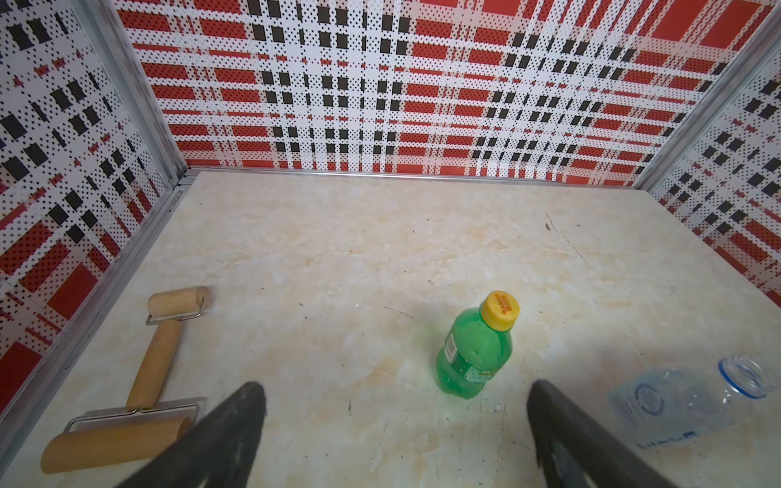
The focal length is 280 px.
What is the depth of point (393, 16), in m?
0.47
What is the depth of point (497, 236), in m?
0.54
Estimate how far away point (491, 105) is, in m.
0.61
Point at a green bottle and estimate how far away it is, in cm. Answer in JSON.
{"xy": [474, 355], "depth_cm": 26.2}
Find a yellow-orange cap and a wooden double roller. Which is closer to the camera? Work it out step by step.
Yellow-orange cap: pixel (500, 310), depth ≈ 23.5 cm
Wooden double roller: pixel (144, 380), depth ≈ 28.9 cm
Depths: 23.5 < 28.9
Closer: yellow-orange cap
